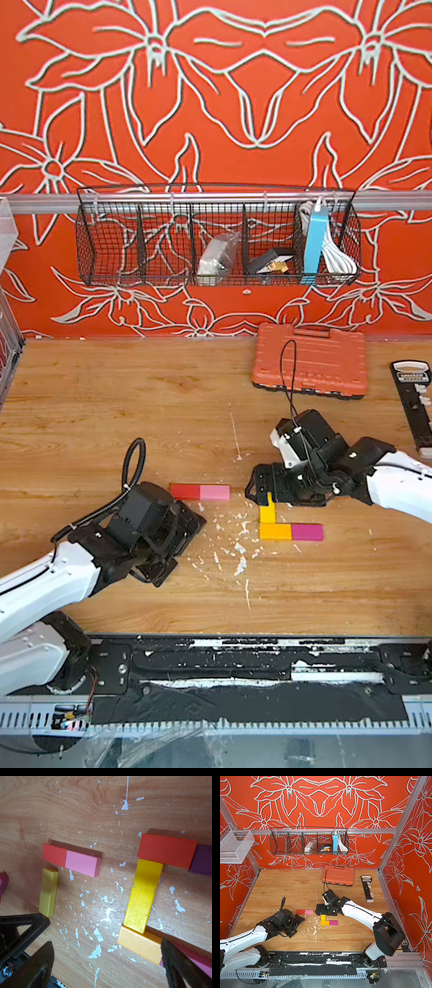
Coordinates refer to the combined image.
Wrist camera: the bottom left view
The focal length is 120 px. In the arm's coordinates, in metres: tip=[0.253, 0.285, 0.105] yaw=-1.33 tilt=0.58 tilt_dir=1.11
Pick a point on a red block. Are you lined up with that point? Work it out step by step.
Red block: at (167, 849)
Going straight down, the gripper lands at: (133, 914)
Offset right in the image ≈ 0.038 m
Offset up in the image ≈ 0.079 m
Image right, in the arm's axes = (cos(yaw), sin(yaw)) = (cos(-1.33), sin(-1.33)) = (0.238, -0.971)
Image up, in the arm's axes = (-sin(yaw), cos(yaw)) = (0.971, 0.238)
Move = offset right · image right + offset up · image up = 0.038 · (0.238, -0.971) + 0.079 · (0.971, 0.238) = (0.086, -0.018) m
New position = tip + move = (0.253, 0.285) + (0.086, -0.018) = (0.339, 0.267) m
Length of the move = √(0.086² + (-0.018)²) = 0.088 m
Lined up (within 0.02 m)? 0.088 ≥ 0.02, so no
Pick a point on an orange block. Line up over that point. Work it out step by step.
Orange block: at (140, 944)
Going straight down, the gripper lands at: (133, 914)
Offset right in the image ≈ 0.011 m
Offset up in the image ≈ -0.038 m
Image right, in the arm's axes = (cos(yaw), sin(yaw)) = (cos(-1.33), sin(-1.33)) = (0.238, -0.971)
Image up, in the arm's axes = (-sin(yaw), cos(yaw)) = (0.971, 0.238)
Move = offset right · image right + offset up · image up = 0.011 · (0.238, -0.971) + (-0.038) · (0.971, 0.238) = (-0.034, -0.020) m
New position = tip + move = (0.253, 0.285) + (-0.034, -0.020) = (0.219, 0.265) m
Length of the move = √((-0.034)² + (-0.020)²) = 0.039 m
Lined up to begin with (within 0.02 m)? 0.039 ≥ 0.02, so no
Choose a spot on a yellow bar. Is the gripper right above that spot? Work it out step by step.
Yellow bar: at (144, 895)
Going straight down, the gripper lands at: (133, 914)
Offset right in the image ≈ 0.015 m
Offset up in the image ≈ 0.026 m
Image right, in the arm's axes = (cos(yaw), sin(yaw)) = (cos(-1.33), sin(-1.33)) = (0.238, -0.971)
Image up, in the arm's axes = (-sin(yaw), cos(yaw)) = (0.971, 0.238)
Move = offset right · image right + offset up · image up = 0.015 · (0.238, -0.971) + 0.026 · (0.971, 0.238) = (0.029, -0.008) m
New position = tip + move = (0.253, 0.285) + (0.029, -0.008) = (0.282, 0.277) m
Length of the move = √(0.029² + (-0.008)²) = 0.030 m
Lined up (within 0.02 m)? 0.030 ≥ 0.02, so no
